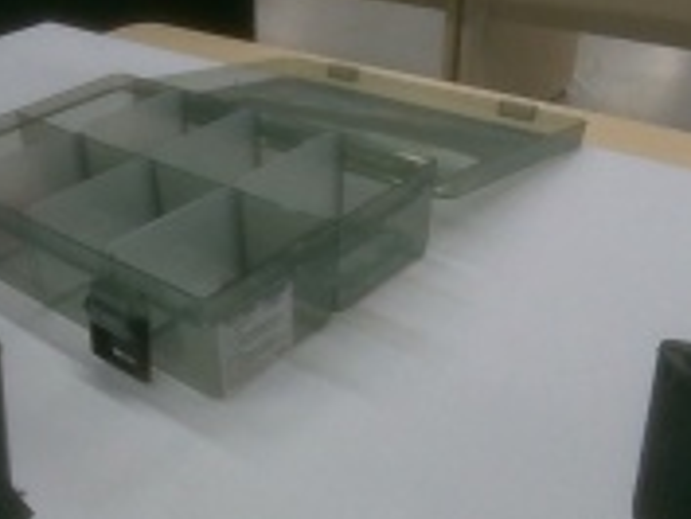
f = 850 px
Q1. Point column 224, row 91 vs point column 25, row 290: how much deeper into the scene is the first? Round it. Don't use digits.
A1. Twenty centimetres.

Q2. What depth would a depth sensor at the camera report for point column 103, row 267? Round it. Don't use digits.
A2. Twenty-seven centimetres.

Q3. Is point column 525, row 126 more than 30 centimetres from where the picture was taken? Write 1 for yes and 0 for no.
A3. 1

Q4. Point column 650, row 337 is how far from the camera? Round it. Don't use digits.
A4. Thirty-one centimetres.

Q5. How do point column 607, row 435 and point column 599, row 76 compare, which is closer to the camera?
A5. Point column 607, row 435.

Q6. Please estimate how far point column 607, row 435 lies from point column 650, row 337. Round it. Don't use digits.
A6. Six centimetres.

